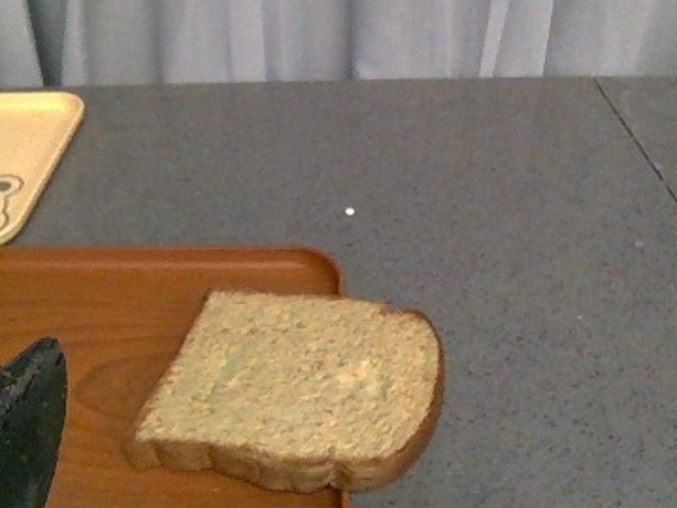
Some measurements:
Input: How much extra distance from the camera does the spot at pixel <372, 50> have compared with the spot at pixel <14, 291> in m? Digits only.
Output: 0.213
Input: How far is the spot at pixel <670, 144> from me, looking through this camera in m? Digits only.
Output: 0.626
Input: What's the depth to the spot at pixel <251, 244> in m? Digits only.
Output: 0.514
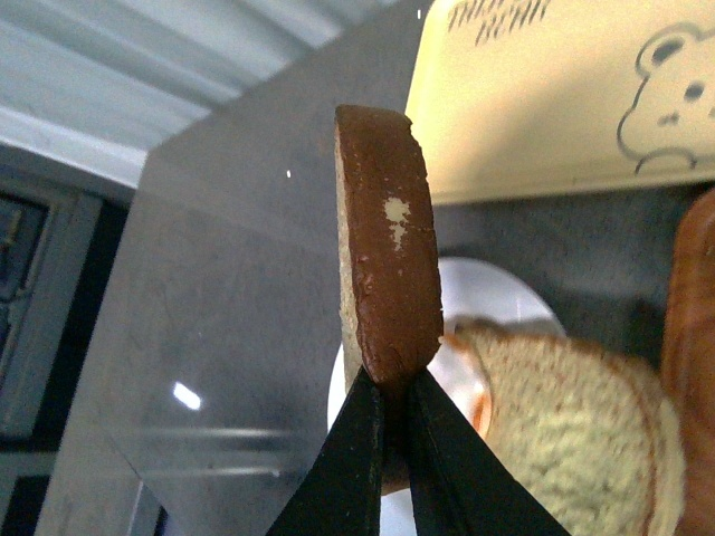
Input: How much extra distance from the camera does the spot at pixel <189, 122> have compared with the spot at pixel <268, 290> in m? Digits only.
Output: 0.404
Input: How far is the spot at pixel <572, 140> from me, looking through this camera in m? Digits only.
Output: 0.286
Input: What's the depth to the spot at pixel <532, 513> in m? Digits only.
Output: 0.060
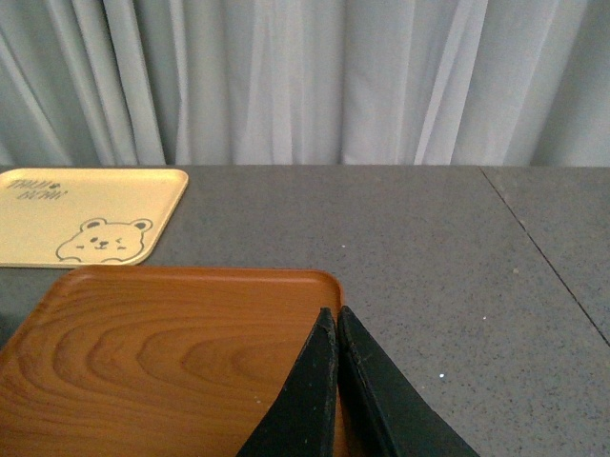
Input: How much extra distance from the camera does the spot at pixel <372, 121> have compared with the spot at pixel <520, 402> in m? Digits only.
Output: 0.277
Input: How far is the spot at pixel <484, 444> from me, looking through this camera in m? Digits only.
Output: 0.281
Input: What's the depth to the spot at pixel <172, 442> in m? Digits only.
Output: 0.282
